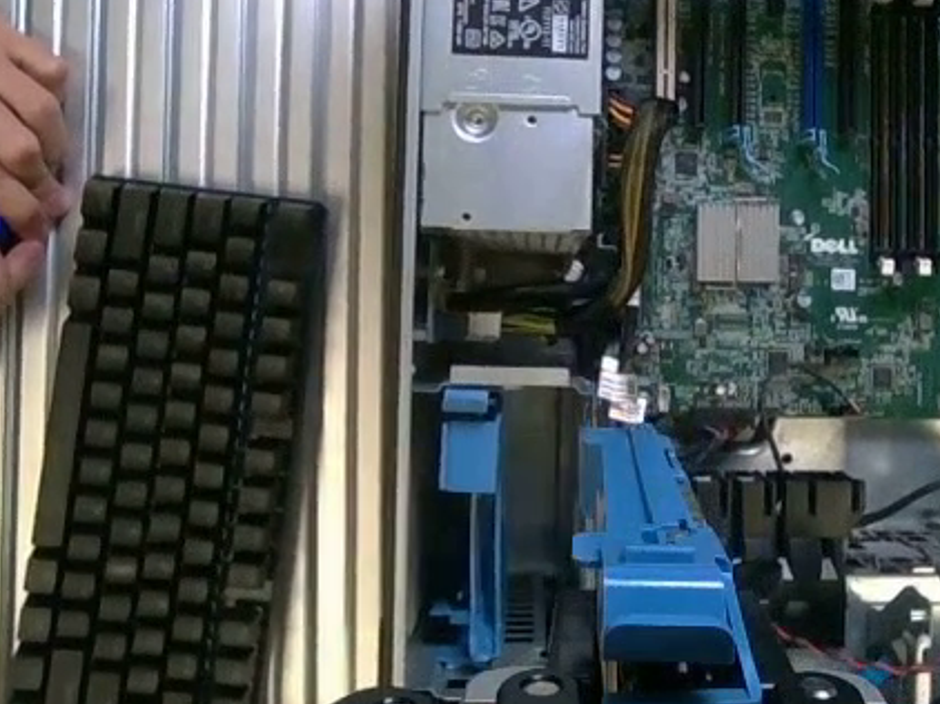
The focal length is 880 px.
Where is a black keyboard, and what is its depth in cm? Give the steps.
Position in the image: (181, 404)
Edge pixels: (40, 484), (284, 523)
Apparent size = sqrt((284 - 40)^2 + (523 - 484)^2) = 247 px
Actual size: about 12.5 cm
Depth = focal length * actual size / apparent size = 880 * 12.5 / 247 = 44.5 cm
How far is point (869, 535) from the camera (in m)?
0.455
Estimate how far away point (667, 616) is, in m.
0.107
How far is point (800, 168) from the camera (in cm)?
48.0
